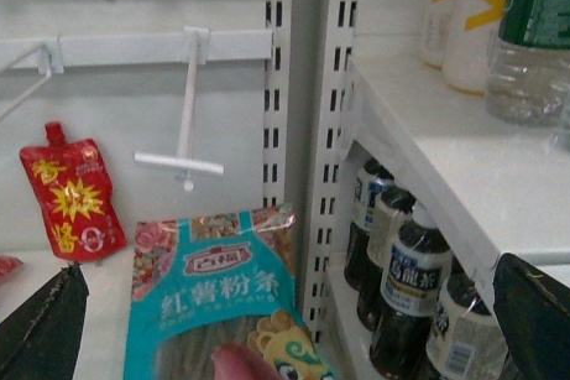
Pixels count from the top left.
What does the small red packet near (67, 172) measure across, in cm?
8.7 cm
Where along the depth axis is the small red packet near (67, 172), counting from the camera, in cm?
57.3 cm
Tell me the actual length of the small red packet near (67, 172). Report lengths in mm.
175 mm
